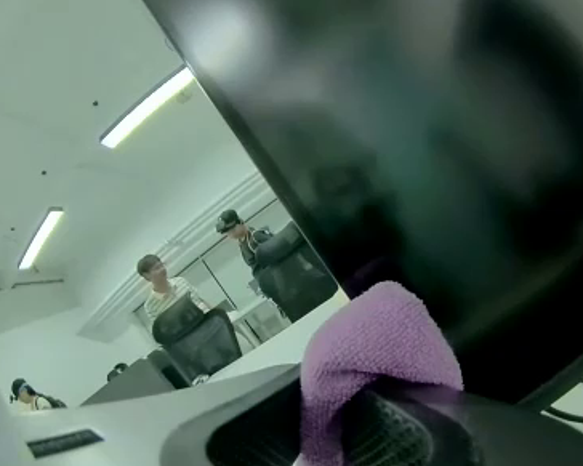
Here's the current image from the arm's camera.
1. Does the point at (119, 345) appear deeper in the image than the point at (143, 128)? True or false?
true
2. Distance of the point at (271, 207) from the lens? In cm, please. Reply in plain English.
Maybe 368 centimetres.
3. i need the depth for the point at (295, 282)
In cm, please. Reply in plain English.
Somewhere near 148 centimetres.
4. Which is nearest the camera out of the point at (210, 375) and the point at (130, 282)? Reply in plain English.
It looks like the point at (210, 375) is nearer.
